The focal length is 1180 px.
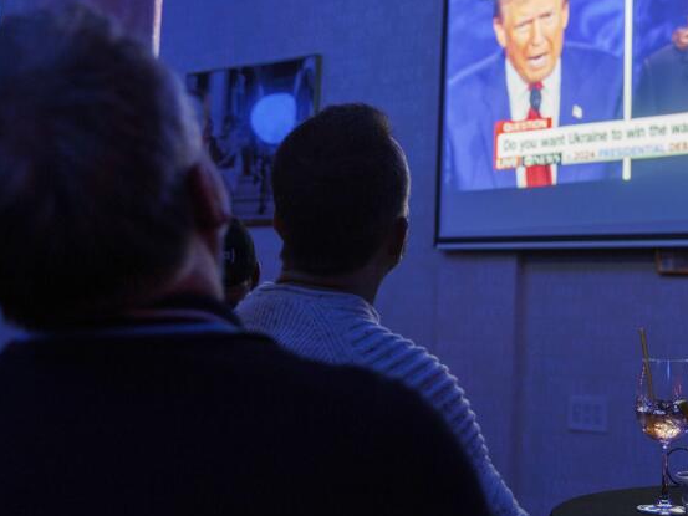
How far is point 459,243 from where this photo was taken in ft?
14.8

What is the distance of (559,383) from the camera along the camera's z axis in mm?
4288

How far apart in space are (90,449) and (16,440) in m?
0.06

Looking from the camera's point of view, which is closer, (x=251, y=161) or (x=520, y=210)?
(x=520, y=210)

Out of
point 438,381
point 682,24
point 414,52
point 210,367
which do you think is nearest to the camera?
point 210,367

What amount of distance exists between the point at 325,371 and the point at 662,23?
3.33 m

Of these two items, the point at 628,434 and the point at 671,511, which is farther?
the point at 628,434

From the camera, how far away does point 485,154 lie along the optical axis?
14.6 ft

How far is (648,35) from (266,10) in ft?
7.07

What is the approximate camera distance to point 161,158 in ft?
2.97

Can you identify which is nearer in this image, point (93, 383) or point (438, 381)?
point (93, 383)

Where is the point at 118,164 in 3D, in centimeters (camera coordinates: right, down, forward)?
(-16, -7, 88)

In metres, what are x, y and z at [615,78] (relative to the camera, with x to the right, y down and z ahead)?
(0.94, -0.62, 4.03)

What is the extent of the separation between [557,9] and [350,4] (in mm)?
1191

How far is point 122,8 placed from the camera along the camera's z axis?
6.75ft

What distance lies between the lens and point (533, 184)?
14.0 feet

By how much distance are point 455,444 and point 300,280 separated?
86 centimetres

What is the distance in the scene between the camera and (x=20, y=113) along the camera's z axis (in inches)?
35.0

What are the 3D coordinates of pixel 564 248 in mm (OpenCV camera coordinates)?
(785, -34, 4171)

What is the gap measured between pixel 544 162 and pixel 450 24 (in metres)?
0.74

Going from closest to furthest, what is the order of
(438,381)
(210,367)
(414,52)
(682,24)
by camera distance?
(210,367), (438,381), (682,24), (414,52)

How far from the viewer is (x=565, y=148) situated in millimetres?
4179

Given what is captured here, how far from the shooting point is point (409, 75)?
192 inches
